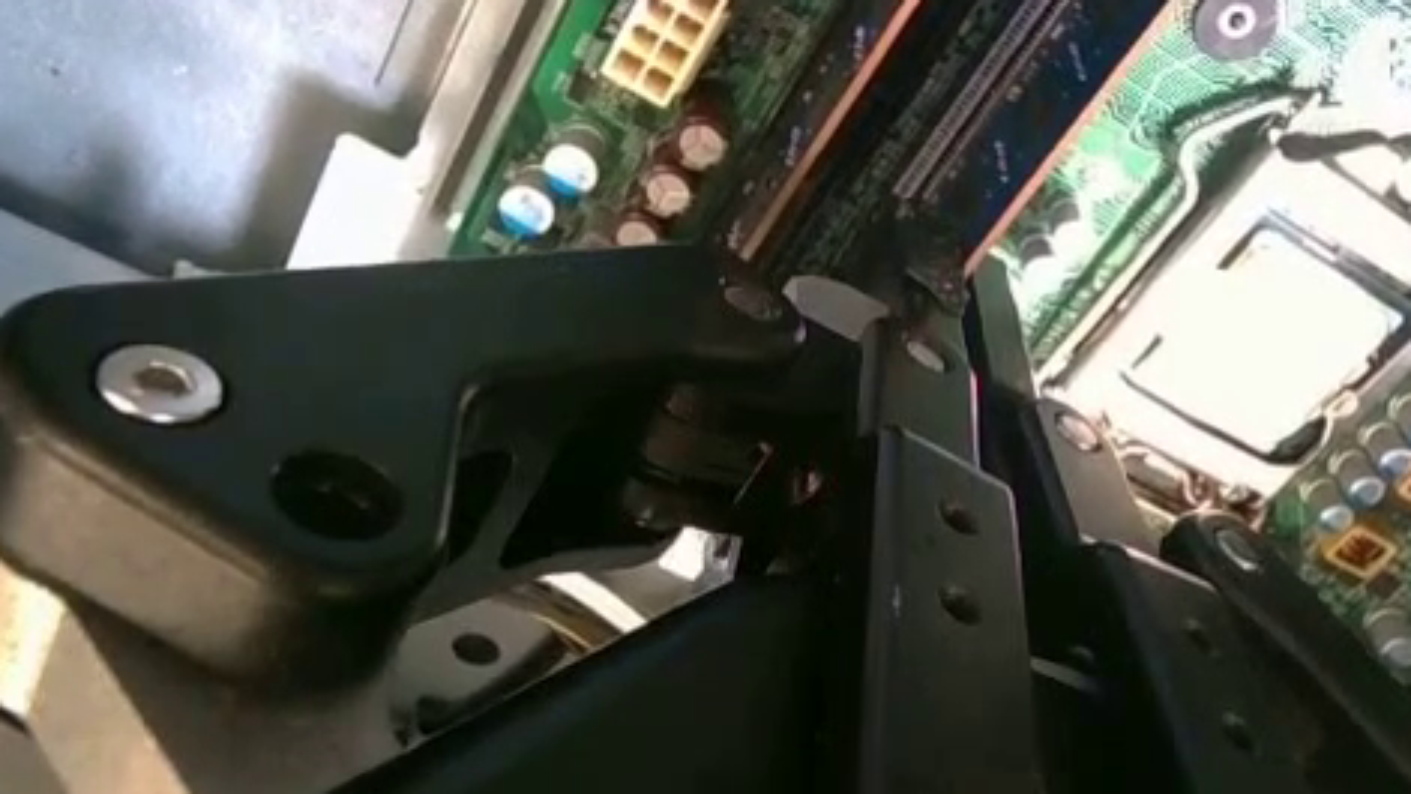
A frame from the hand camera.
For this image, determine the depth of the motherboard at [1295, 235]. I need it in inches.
7 inches

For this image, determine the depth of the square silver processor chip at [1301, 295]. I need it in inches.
7 inches

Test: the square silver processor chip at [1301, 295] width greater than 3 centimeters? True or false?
true

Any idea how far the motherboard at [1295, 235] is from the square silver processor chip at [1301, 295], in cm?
1 centimeter

